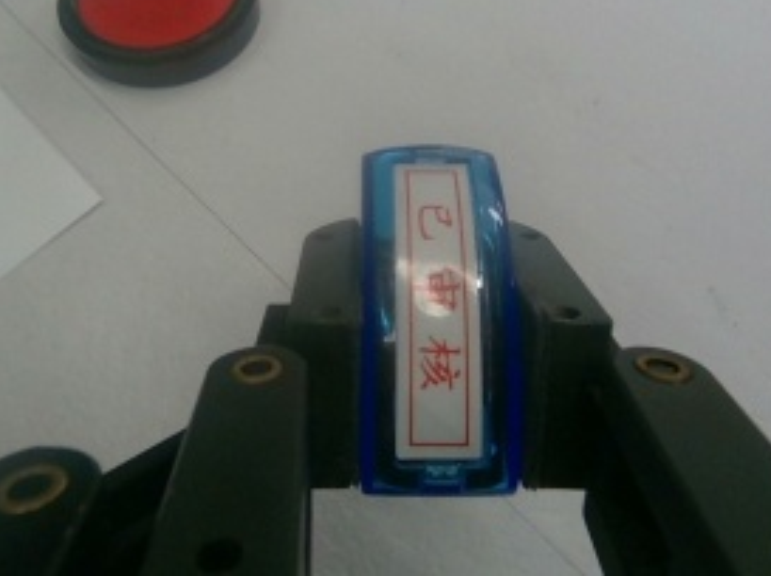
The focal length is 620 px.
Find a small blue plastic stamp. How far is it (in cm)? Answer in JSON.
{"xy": [439, 408], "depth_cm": 8.0}
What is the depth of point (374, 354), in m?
0.08
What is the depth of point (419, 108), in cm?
20.6
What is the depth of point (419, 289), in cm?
8.3
